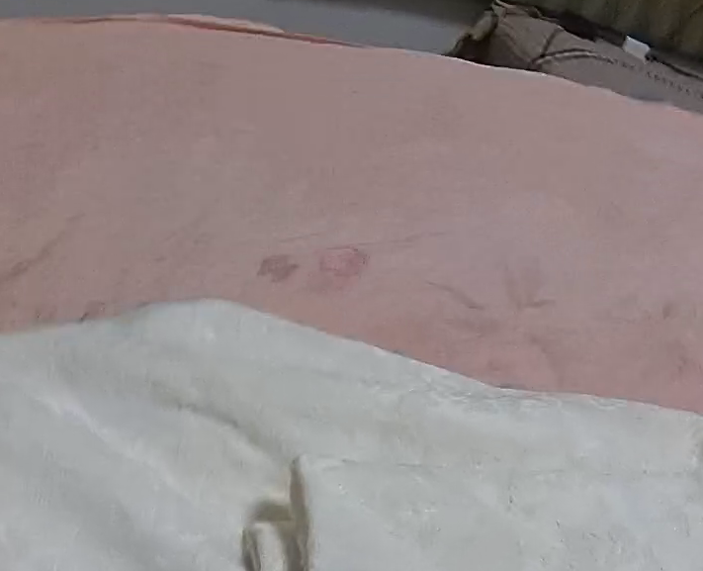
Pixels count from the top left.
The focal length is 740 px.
shallower of pixel x=103, y=112 and pixel x=637, y=115 - Pixel x=103, y=112.
distance camera to pixel x=534, y=431 - 213 millimetres.
pixel x=651, y=55 distance from lens - 1414 millimetres.
sensor-to-pixel x=613, y=550 distance - 158 millimetres.
estimated depth of pixel x=609, y=424 - 224 millimetres.
distance from camera to pixel x=208, y=273 - 319 millimetres.
